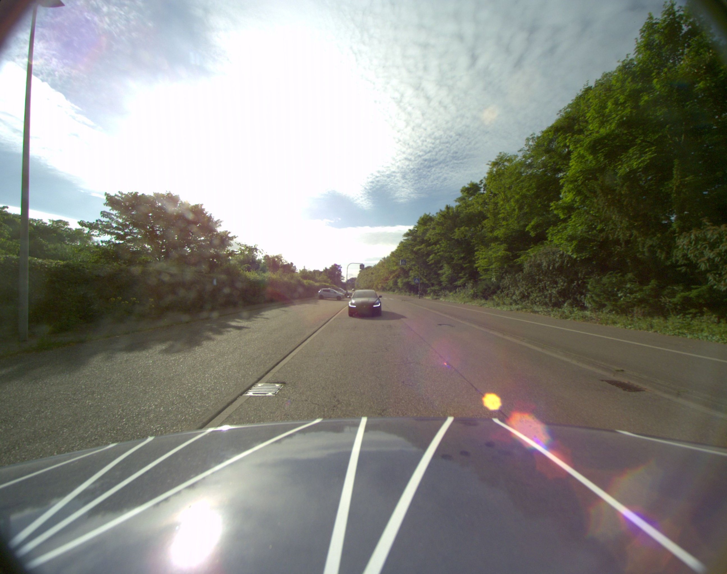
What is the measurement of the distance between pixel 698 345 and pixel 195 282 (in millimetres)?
19274

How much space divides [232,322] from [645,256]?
54.3 feet

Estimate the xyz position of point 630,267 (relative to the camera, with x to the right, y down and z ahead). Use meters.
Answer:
(11.33, -0.95, 10.90)

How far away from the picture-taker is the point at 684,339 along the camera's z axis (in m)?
7.71

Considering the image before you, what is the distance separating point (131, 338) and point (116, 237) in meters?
17.7

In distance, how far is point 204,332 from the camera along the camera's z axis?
9.15 metres

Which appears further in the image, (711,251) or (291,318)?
(291,318)

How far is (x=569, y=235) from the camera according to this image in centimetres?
1231

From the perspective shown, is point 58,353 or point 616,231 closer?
point 58,353

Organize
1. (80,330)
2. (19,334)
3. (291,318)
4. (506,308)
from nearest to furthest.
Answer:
(19,334)
(80,330)
(291,318)
(506,308)

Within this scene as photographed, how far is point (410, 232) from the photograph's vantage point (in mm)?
40266

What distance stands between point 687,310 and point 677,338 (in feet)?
5.32

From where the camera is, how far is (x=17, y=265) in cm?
589

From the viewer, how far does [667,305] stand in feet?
29.6

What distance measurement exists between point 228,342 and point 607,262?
16965 millimetres

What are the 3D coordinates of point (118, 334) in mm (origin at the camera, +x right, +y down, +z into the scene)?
(-7692, 1402, 7973)

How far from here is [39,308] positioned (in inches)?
276

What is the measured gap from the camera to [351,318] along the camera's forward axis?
1441 centimetres

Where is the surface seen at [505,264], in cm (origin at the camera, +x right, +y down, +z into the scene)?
(1064, -193, 1940)

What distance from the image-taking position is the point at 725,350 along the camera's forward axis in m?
6.63

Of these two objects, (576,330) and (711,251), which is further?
(576,330)

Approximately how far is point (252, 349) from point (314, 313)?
31.0 feet

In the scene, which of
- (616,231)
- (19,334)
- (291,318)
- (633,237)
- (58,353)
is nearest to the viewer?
(58,353)
